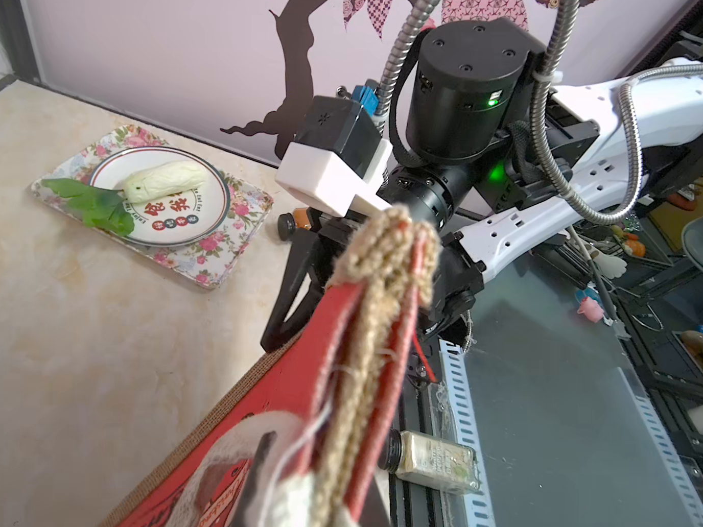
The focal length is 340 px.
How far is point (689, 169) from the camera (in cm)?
34.0
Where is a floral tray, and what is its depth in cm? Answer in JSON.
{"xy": [204, 261], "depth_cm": 49.7}
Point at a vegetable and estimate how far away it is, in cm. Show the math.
Location: (180, 175)
Endpoints: (123, 191), (205, 169)
Span in pixels = √((205 - 123)² + (191 - 169)²) = 85 px
Actual span ≈ 12.2 cm
Distance from the camera = focal length × actual span / span in pixels = 340 × 12.2 / 85 = 48.8 cm
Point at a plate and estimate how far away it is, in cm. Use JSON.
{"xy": [173, 220], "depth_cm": 51.6}
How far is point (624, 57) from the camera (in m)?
0.56
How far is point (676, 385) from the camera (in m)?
0.63
